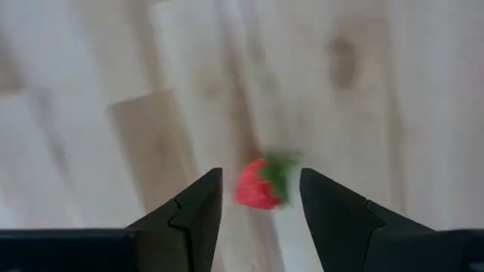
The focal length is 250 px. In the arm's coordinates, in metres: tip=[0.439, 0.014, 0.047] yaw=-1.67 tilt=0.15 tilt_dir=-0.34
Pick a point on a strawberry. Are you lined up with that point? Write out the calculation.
Strawberry: at (261, 188)
Going straight down, the gripper lands at: (256, 150)
Error right in the image ≈ 0.002 m
Error up in the image ≈ -0.021 m
Image right, in the arm's axes = (cos(yaw), sin(yaw)) = (cos(-1.67), sin(-1.67)) = (-0.099, -0.995)
Image up, in the arm's axes = (-sin(yaw), cos(yaw)) = (0.995, -0.099)
Move = error right · image right + error up · image up = 0.002 · (-0.099, -0.995) + (-0.021) · (0.995, -0.099) = (-0.021, 0.000) m
New position = tip + move = (0.439, 0.014) + (-0.021, 0.000) = (0.418, 0.014) m
Length of the move = √((-0.021)² + 0.000²) = 0.021 m
Lined up (within 0.02 m)? 0.021 ≥ 0.02, so no
